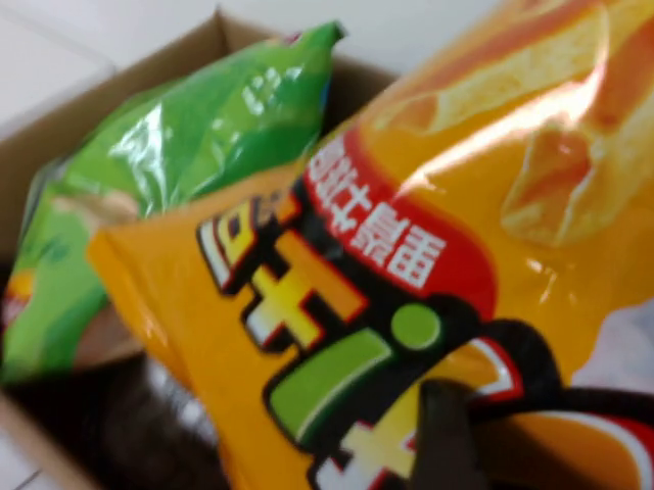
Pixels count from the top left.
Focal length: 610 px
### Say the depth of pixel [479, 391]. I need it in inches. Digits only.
4

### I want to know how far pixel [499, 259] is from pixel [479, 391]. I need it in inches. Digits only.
1

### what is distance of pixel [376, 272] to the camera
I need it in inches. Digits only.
5

